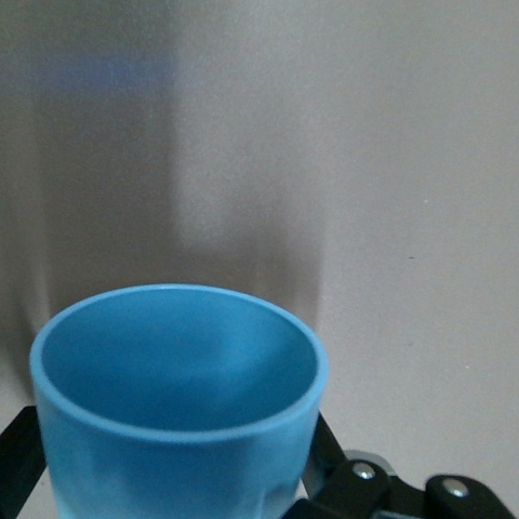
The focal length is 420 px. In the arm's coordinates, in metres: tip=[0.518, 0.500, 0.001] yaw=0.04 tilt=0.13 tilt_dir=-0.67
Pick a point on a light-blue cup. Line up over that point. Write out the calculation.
Light-blue cup: pixel (175, 411)
Where the gripper would land: (171, 413)
Error right in the image ~ 0.001 m
Error up in the image ~ 0.004 m
Image right, in the arm's axes = (cos(yaw), sin(yaw)) = (cos(0.04), sin(0.04)) = (0.999, 0.040)
Image up, in the arm's axes = (-sin(yaw), cos(yaw)) = (-0.040, 0.999)
Move = error right * image right + error up * image up = 0.001 * (0.999, 0.040) + 0.004 * (-0.040, 0.999) = (0.001, 0.004) m
New position = tip + move = (0.518, 0.500) + (0.001, 0.004) = (0.519, 0.504) m
Distance to move = sqrt(0.001**2 + 0.004**2) = 0.004 m
Already lined up (within 0.02 m)? 0.004 < 0.02, so yes
